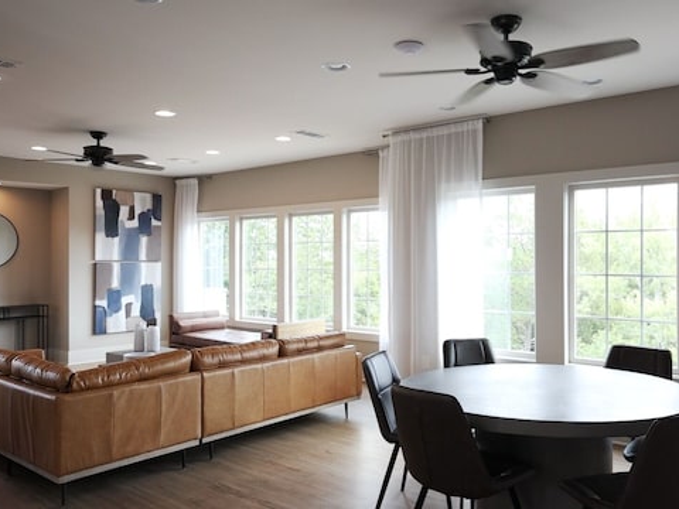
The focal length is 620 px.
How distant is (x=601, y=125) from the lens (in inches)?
197

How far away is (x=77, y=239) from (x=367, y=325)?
4.23 metres

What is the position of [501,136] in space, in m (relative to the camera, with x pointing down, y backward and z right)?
(-1.09, -5.63, 1.50)

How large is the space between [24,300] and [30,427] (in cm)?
556

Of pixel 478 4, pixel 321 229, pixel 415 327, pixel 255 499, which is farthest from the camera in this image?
pixel 321 229

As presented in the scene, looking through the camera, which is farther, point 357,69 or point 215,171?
point 215,171

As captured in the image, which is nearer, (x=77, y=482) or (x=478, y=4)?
(x=478, y=4)

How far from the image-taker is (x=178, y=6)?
10.5 ft

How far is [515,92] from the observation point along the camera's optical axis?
4.83 m

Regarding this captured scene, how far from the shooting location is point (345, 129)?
6.14 m

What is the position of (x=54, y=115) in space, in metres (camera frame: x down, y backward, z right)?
(-1.24, -5.60, -2.54)

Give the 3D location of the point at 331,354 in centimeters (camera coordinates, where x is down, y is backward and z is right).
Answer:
(88, -543, -7)

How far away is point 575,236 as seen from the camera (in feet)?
17.3

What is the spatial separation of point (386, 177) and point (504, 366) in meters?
3.15

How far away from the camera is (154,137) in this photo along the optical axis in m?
6.65

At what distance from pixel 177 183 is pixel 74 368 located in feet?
10.0

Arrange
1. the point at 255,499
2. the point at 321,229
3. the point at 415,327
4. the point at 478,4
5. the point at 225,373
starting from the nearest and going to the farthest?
1. the point at 478,4
2. the point at 255,499
3. the point at 225,373
4. the point at 415,327
5. the point at 321,229

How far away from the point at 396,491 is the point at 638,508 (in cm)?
183

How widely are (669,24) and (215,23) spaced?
8.31ft

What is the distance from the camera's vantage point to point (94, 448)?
12.4ft

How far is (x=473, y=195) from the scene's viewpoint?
5.67 m

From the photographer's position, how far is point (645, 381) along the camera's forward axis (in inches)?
133
